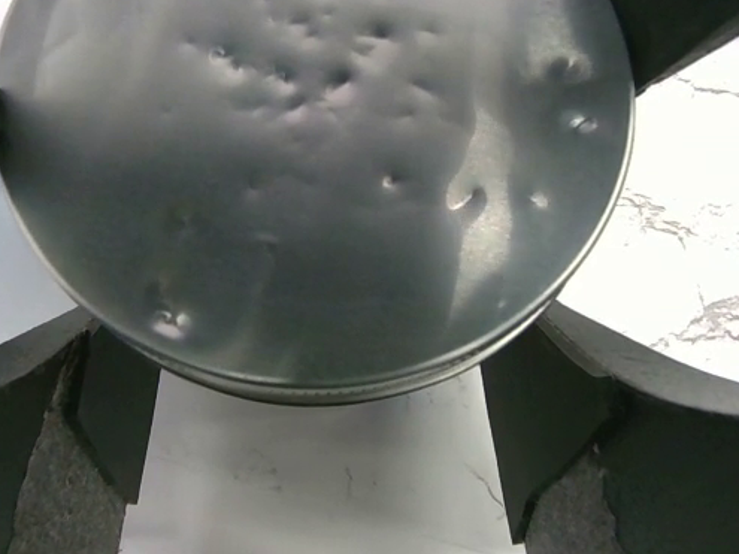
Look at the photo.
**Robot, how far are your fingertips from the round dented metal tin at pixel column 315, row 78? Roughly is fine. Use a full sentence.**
Measured from the fingertips, the round dented metal tin at pixel column 315, row 78 is 8 centimetres away.

